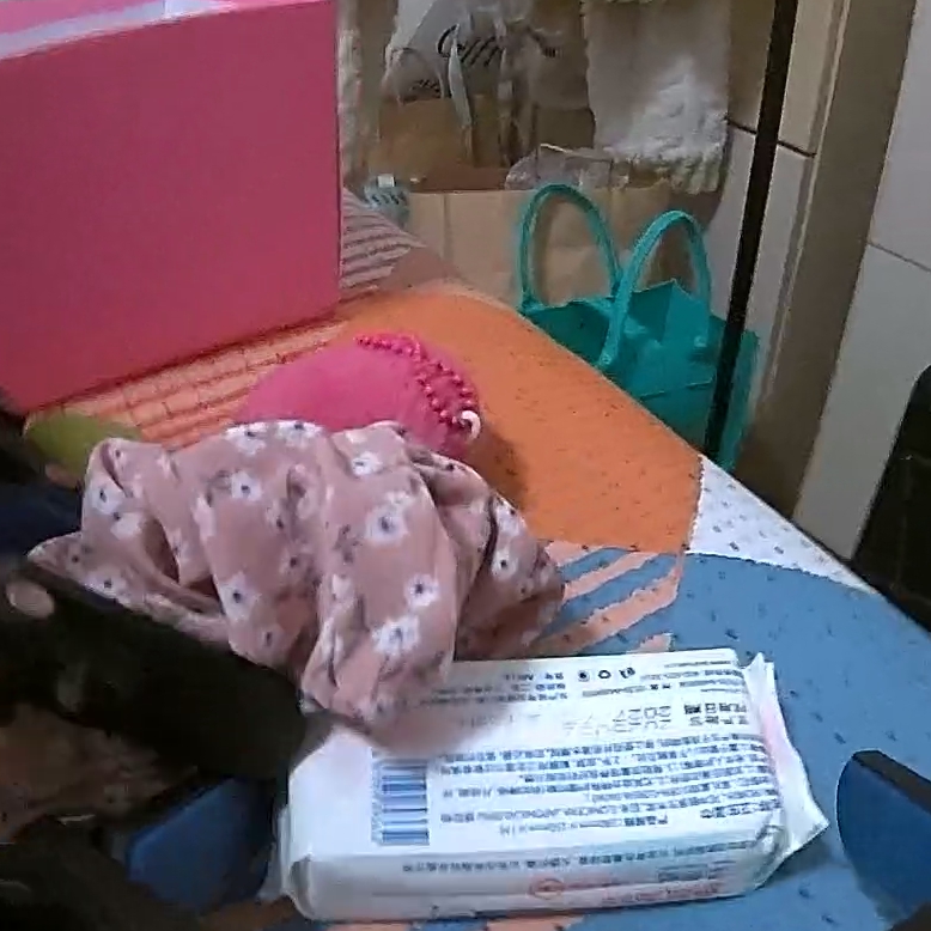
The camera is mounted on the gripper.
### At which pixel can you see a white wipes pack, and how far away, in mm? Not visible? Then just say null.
(553, 786), 128mm

